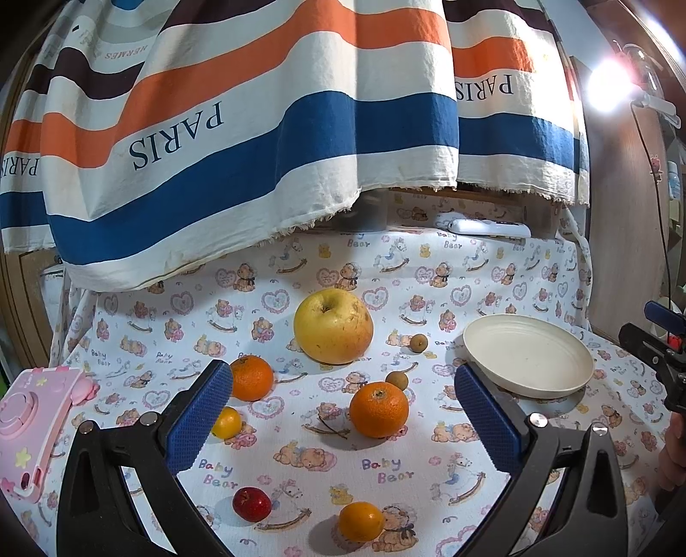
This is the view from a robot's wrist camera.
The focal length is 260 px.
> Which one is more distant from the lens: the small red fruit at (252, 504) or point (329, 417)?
point (329, 417)
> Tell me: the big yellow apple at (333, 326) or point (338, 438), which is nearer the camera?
point (338, 438)
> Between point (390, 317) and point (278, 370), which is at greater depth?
point (390, 317)
